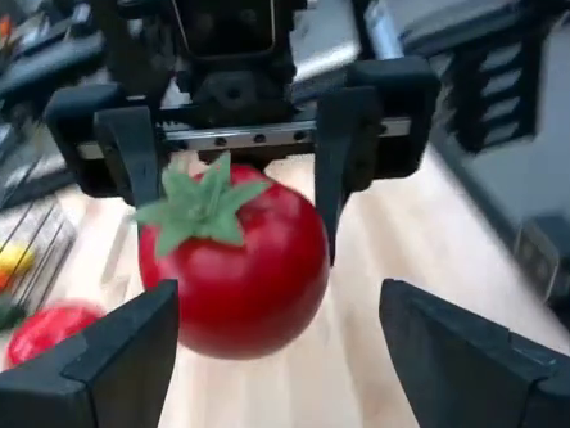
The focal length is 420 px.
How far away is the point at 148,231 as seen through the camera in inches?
5.37

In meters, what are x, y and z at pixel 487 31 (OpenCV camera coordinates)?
(0.278, -0.252, 0.608)

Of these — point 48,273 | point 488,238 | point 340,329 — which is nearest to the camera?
point 340,329

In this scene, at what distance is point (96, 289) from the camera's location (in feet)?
1.527

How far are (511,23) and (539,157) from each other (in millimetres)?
1182

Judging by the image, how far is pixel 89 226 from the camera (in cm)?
58.1

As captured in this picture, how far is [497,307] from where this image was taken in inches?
12.31

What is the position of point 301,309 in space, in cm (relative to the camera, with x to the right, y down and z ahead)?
(0.5, 3.1, 13.7)

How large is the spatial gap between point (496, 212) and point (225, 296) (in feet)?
1.074

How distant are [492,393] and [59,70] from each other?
3.584 feet

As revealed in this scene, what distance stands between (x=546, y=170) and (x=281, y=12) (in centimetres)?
164.4

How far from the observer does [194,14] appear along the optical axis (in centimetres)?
18.7

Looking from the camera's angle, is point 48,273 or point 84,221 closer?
point 48,273

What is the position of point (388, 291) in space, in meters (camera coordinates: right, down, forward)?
(0.025, 0.019, 0.104)

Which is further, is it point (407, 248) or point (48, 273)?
point (48, 273)

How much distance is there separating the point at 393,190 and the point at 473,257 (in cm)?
11.7

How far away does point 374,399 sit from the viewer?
286mm

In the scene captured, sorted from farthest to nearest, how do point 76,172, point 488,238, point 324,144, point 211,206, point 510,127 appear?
point 510,127, point 488,238, point 76,172, point 324,144, point 211,206

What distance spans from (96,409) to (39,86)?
1111 millimetres

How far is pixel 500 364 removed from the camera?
0.215 feet

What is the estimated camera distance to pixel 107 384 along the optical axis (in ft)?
0.202

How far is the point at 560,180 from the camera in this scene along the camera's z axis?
1.497 meters

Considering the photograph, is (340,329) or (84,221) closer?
(340,329)
